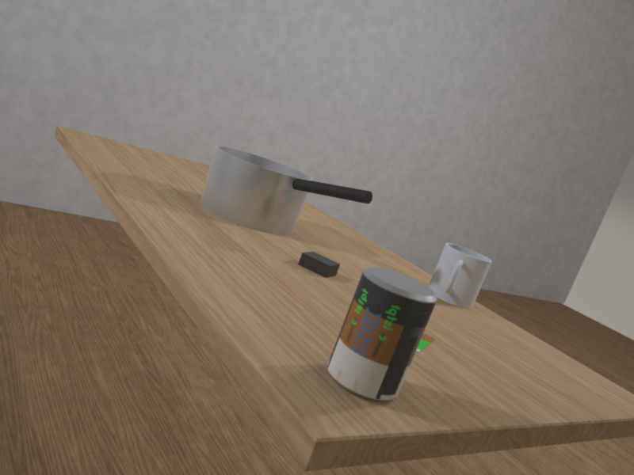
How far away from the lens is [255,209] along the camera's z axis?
1.030m

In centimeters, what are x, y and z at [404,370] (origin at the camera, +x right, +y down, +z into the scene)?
(8.2, 12.5, 52.5)

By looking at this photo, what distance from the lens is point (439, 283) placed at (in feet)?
3.362

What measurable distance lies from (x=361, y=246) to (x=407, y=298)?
755 mm

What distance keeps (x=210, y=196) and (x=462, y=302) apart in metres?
0.503

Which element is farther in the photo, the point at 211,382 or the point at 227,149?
the point at 211,382

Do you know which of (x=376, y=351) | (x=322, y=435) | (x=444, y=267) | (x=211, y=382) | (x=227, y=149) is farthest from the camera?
(x=211, y=382)

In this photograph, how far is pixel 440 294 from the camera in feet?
3.350

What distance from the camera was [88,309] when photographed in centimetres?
187.2

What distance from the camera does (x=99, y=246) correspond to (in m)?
2.496

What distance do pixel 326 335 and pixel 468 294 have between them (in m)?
0.451

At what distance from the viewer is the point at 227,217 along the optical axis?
103.7cm

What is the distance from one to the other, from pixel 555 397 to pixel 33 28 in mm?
2588

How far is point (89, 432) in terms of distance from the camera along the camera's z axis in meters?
1.288

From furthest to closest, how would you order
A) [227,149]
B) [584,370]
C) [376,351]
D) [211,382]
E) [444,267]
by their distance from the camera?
[211,382]
[227,149]
[444,267]
[584,370]
[376,351]

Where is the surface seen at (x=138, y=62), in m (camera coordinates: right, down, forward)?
(-0.867, -0.851, 2.728)

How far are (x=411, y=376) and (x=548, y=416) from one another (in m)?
0.169

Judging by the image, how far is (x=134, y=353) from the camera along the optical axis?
170.2 cm

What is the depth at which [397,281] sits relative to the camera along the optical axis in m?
0.525

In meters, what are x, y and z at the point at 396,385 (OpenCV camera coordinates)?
(0.074, 0.138, 0.525)

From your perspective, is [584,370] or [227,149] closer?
[584,370]

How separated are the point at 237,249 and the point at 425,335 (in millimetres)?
310

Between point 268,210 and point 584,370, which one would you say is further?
point 268,210
